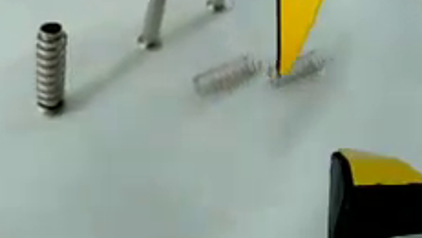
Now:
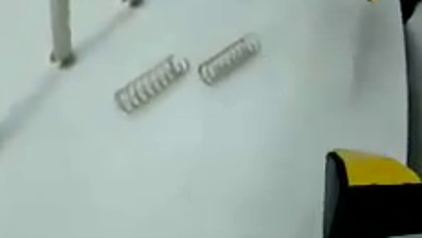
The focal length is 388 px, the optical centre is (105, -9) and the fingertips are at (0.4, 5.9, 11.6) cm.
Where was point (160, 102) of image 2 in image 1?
[231, 94]
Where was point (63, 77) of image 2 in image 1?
[147, 58]
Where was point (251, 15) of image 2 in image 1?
[321, 36]
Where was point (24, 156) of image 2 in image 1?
[104, 117]
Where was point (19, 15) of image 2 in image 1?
out of view
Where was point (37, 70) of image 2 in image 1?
[124, 47]
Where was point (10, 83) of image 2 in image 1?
[97, 54]
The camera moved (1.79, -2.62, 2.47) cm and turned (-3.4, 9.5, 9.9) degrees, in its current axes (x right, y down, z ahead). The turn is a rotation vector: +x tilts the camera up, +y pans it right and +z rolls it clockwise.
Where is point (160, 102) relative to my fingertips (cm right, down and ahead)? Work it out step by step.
Match in image 1: (231, 94)
Lens distortion: large, but it has little effect on this depth
With the camera's turn undone = (231, 94) rotated by (3.4, -9.5, -9.9) degrees = (175, 50)
Parallax in y = 50 - 102 = -52 px
Pixels from centre = 50 - (-9) = 59 px
Depth = (focal length * move down - pixels from centre * move ahead) / parallax = (388 * (-2.62) - 59 * 2.47) / (-52) = (-1016.56 - 145.73) / (-52) = -1162.29 / (-52) = 22.4 cm
Right of the camera ~ 3.3 cm
Down from the camera ~ 6.7 cm
From the fingertips = (right, down, depth) - fingertips = (3.3, 6.7, 22.4) - (0.4, 5.9, 11.6) = (2.9, 0.8, 10.8) cm
Is that point where the fingertips would close? no
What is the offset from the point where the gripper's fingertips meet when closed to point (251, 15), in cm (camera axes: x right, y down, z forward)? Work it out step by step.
Match in image 1: (321, 36)
Lens distortion: large, but it has little effect on this depth
With the camera's turn undone = (321, 36) rotated by (3.4, -9.5, -9.9) degrees = (245, -19)
Parallax in y = -19 - 15 = -34 px
Pixels from centre = -19 - (-9) = -10 px
Depth = (focal length * move down - pixels from centre * move ahead) / parallax = (388 * (-2.62) - (-10) * 2.47) / (-34) = (-1016.56 - (-24.7)) / (-34) = -991.86 / (-34) = 29.2 cm
Right of the camera ~ 11.6 cm
Down from the camera ~ 1.9 cm
From the fingertips = (right, down, depth) - fingertips = (11.6, 1.9, 29.2) - (0.4, 5.9, 11.6) = (11.2, -4.0, 17.6) cm
Is that point where the fingertips would close? no
